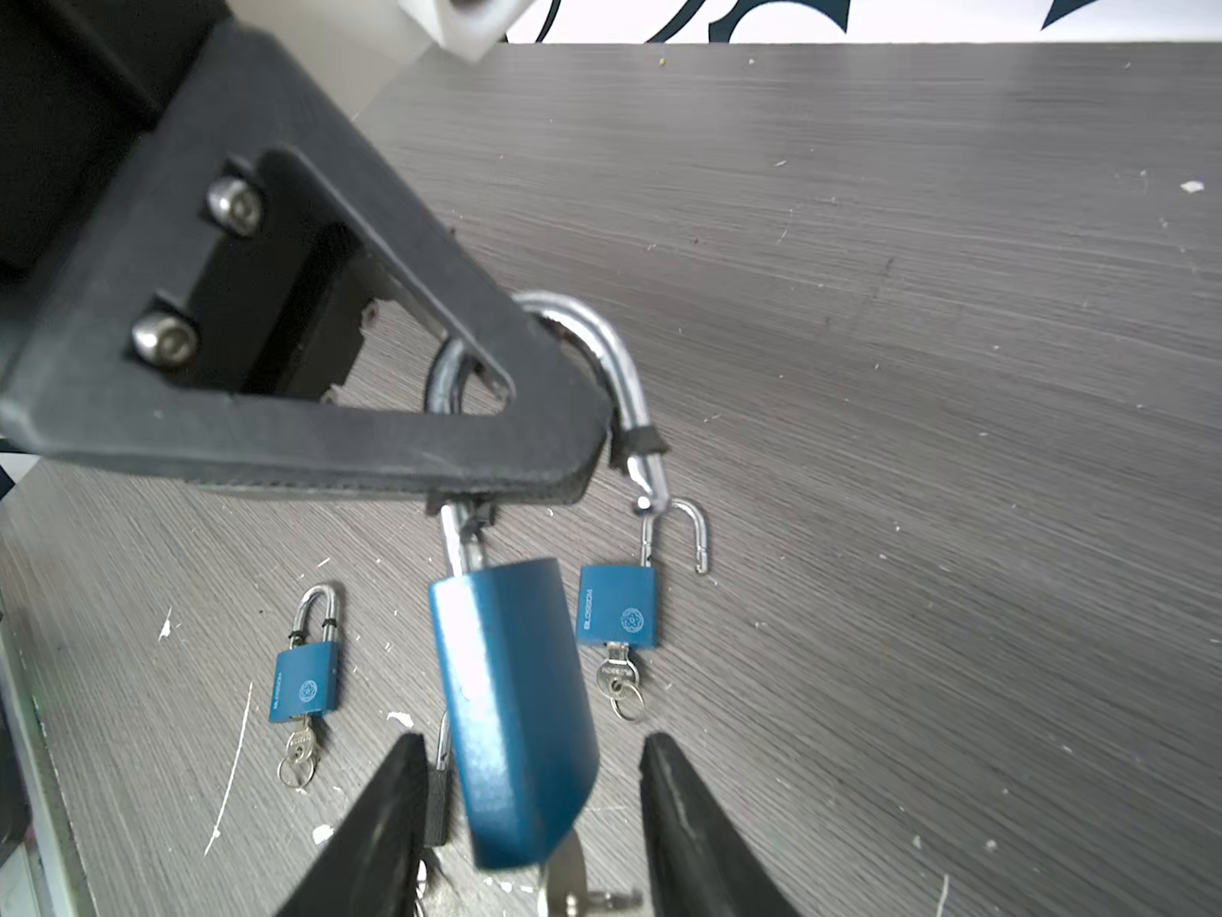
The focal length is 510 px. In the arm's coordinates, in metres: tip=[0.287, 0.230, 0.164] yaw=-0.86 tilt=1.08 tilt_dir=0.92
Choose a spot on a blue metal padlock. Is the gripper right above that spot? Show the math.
Blue metal padlock: pixel (510, 698)
Where the gripper would land: (530, 757)
Offset right in the picture ≈ 0.007 m (measured parallel to the ground, though from here the point appears left of the landing spot)
Offset up in the picture ≈ 0.004 m
Picture right, in the arm's axes = (cos(yaw), sin(yaw)) = (cos(-0.86), sin(-0.86)) = (0.652, -0.758)
Picture up, in the arm's axes = (-sin(yaw), cos(yaw)) = (0.758, 0.652)
Move = offset right × picture right + offset up × picture up = 0.007 × (0.652, -0.758) + 0.004 × (0.758, 0.652) = (0.008, -0.003) m
New position = tip + move = (0.287, 0.230) + (0.008, -0.003) = (0.295, 0.227) m
Length of the move = √(0.008² + (-0.003)²) = 0.009 m
Lined up (within 0.02 m)? 0.009 < 0.02, so yes
